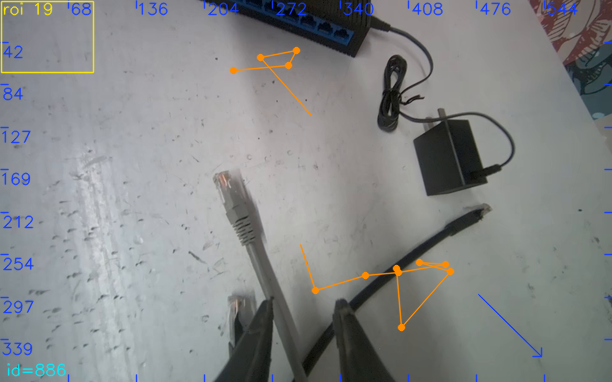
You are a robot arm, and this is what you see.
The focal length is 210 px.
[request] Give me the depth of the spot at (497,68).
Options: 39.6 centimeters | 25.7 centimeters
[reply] 25.7 centimeters
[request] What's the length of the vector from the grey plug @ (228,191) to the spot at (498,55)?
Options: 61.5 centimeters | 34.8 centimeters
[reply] 34.8 centimeters
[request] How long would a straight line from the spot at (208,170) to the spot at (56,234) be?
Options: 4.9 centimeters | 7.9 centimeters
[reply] 7.9 centimeters
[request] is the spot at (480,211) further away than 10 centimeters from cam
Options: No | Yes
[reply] Yes
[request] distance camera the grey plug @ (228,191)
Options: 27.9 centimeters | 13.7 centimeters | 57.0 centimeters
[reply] 13.7 centimeters
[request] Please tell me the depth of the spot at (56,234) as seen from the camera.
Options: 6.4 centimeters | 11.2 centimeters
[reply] 11.2 centimeters
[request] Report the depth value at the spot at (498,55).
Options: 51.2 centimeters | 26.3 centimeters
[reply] 26.3 centimeters
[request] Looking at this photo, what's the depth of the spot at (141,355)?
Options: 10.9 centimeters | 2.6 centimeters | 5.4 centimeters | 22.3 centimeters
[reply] 10.9 centimeters
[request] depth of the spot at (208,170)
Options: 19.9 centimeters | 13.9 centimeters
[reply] 13.9 centimeters
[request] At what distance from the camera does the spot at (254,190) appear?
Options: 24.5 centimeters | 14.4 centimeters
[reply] 14.4 centimeters
